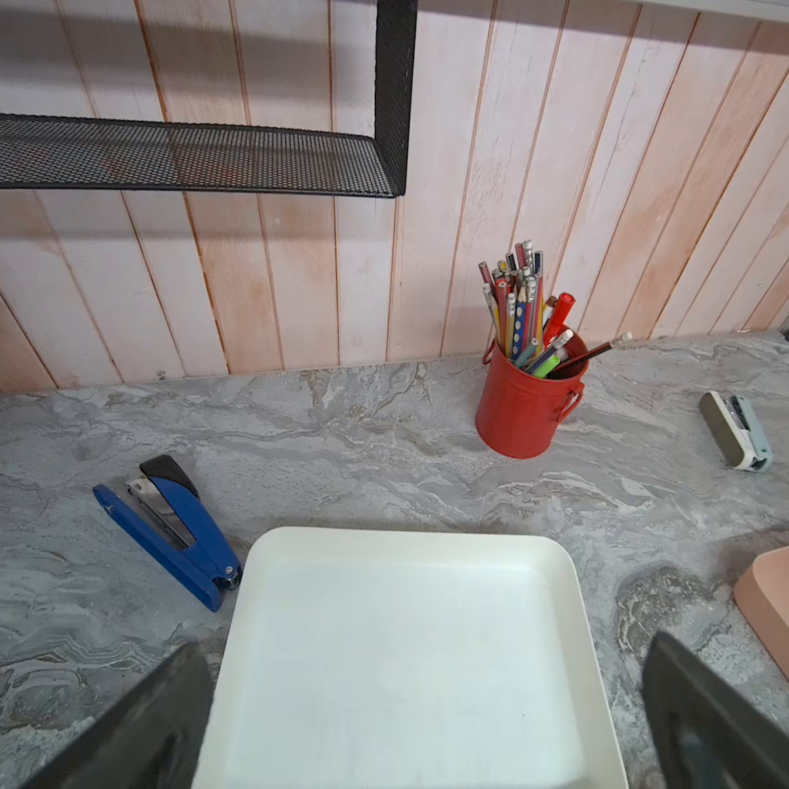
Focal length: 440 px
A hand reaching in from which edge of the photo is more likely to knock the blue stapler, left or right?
Left.

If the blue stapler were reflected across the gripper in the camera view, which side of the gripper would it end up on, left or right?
Right.

